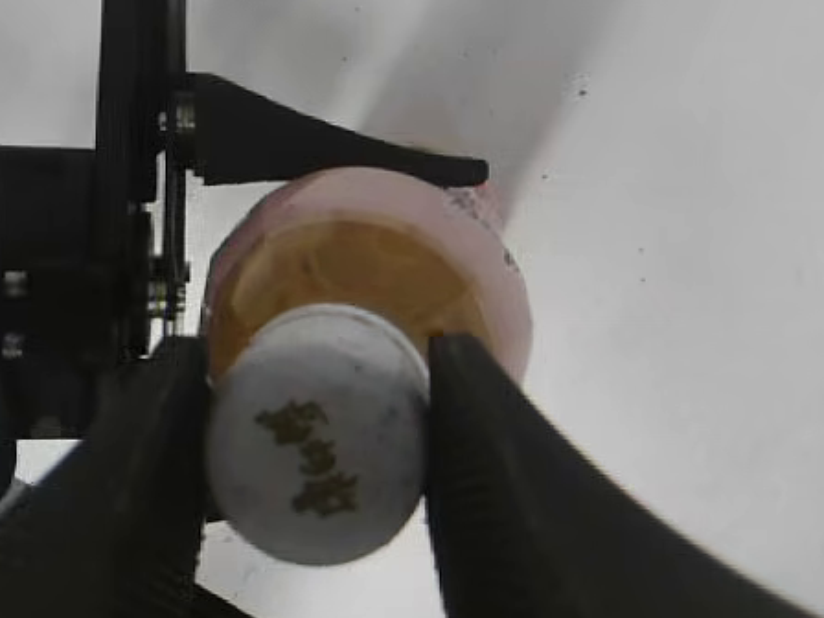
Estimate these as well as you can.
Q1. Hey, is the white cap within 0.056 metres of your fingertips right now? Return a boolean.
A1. true

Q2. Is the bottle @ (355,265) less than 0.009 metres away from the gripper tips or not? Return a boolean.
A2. false

